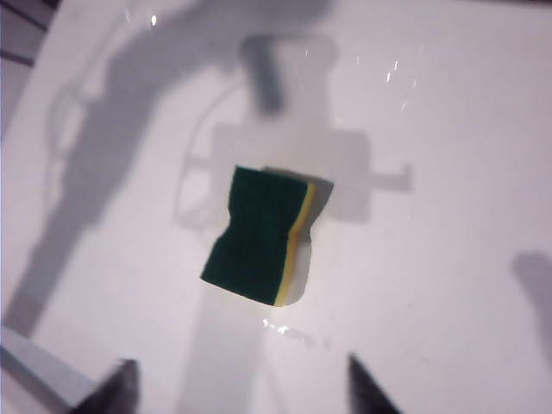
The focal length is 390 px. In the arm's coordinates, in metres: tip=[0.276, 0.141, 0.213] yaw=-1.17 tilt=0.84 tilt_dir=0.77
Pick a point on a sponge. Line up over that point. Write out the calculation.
Sponge: pixel (280, 200)
Where the gripper would land: (382, 316)
Offset right in the image ≈ -0.070 m
Offset up in the image ≈ 0.086 m
Image right, in the arm's axes = (cos(yaw), sin(yaw)) = (cos(-1.17), sin(-1.17)) = (0.390, -0.921)
Image up, in the arm's axes = (-sin(yaw), cos(yaw)) = (0.921, 0.390)
Move = offset right * image right + offset up * image up = -0.070 * (0.390, -0.921) + 0.086 * (0.921, 0.390) = (0.052, 0.098) m
Target = tip + move = (0.276, 0.141) + (0.052, 0.098) = (0.328, 0.239) m
Length of the move = sqrt(0.052^2 + 0.098^2) = 0.111 m
Lined up already (within 0.02 m)? 0.111 >= 0.02, so no
